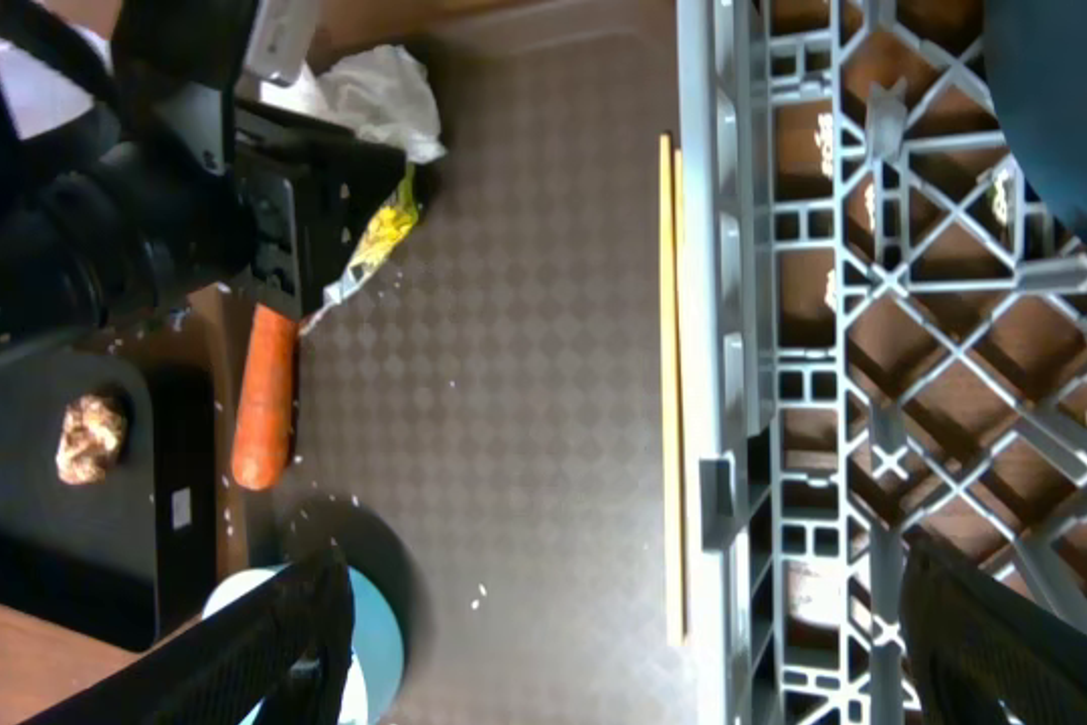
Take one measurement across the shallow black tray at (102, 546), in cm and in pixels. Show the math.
Actual size ≈ 18.7 cm
Edge pixels: (104, 356), (104, 639)
Apparent size = 639 - 356 = 283 px
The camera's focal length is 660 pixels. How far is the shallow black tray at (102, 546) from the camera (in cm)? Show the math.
Distance = focal length * actual size / apparent size = 660 * 18.7 / 283 = 43.6 cm
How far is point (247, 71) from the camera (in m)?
0.229
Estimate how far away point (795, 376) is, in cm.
27.8
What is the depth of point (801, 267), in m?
0.283
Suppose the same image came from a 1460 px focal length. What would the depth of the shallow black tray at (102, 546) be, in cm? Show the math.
Distance = focal length * actual size / apparent size = 1460 * 18.7 / 283 = 96.5 cm
